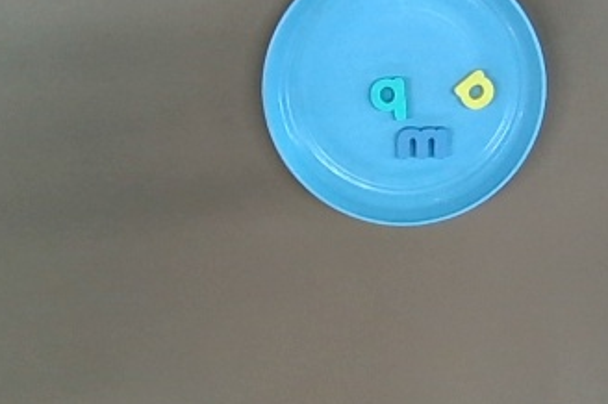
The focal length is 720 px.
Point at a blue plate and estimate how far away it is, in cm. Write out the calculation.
Position in the image: (406, 62)
Opposite edges: (264, 87), (545, 87)
Span in pixels = 545 − 264 = 281 px
Physical span ≈ 19.8 cm
Depth = focal length × physical span ÷ span in pixels = 720 × 19.8 ÷ 281 = 50.7 cm
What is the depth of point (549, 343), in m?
0.594
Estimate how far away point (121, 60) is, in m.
0.522
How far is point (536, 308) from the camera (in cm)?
58.3
